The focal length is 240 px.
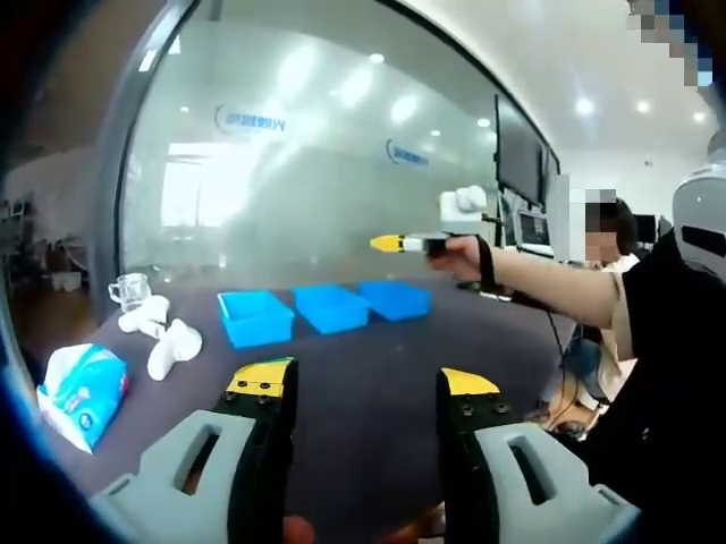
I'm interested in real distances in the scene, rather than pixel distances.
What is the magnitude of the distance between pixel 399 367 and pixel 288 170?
0.639 m

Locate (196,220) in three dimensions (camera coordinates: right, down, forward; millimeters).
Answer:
(-496, -115, 553)

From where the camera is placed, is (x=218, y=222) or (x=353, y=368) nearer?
(x=353, y=368)

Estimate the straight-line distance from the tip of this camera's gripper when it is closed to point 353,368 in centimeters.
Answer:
23.0

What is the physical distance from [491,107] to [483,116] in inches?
8.25

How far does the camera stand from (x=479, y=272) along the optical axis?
0.347 metres

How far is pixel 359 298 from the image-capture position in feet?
1.698

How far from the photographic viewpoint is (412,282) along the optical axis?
946mm

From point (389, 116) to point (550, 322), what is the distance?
93.5cm

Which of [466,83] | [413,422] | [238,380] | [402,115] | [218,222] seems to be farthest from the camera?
[466,83]

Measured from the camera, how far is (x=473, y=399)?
75mm

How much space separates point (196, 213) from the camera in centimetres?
54.9

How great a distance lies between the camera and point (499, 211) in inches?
32.85

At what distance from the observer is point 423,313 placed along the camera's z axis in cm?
57.0

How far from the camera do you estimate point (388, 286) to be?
683mm

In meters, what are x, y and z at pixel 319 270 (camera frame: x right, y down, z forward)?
(-0.173, 0.033, 0.808)

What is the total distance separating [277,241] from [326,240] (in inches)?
6.67

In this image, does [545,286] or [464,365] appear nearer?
[545,286]

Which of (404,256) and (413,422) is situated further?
(404,256)

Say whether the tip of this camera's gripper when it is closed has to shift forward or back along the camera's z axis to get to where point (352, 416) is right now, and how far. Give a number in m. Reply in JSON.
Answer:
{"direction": "forward", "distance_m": 0.101}

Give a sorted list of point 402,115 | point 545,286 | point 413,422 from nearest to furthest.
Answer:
point 413,422, point 545,286, point 402,115

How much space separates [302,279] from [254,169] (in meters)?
0.388

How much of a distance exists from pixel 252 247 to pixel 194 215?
209mm

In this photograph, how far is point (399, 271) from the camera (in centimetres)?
102.4

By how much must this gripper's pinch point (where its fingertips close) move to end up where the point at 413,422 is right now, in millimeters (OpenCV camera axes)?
(50, 128, 95)

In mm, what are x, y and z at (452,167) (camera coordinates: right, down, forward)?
(423, -483, 1128)

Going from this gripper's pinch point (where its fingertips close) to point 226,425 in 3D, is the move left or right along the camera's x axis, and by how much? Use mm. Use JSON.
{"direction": "left", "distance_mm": 43}
